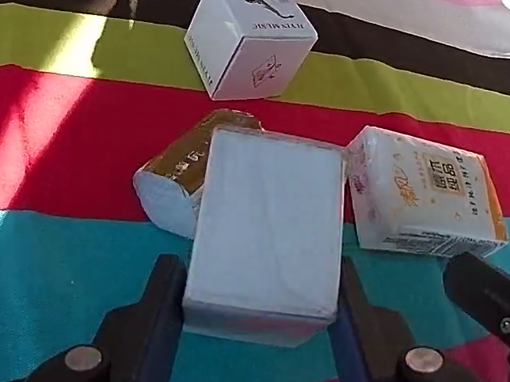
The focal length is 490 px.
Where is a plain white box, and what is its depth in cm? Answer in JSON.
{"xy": [266, 234], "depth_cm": 11.1}
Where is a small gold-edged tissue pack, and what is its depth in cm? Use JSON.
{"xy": [175, 171], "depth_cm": 15.8}
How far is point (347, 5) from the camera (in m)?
0.320
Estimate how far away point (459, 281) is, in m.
0.151
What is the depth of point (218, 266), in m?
0.104
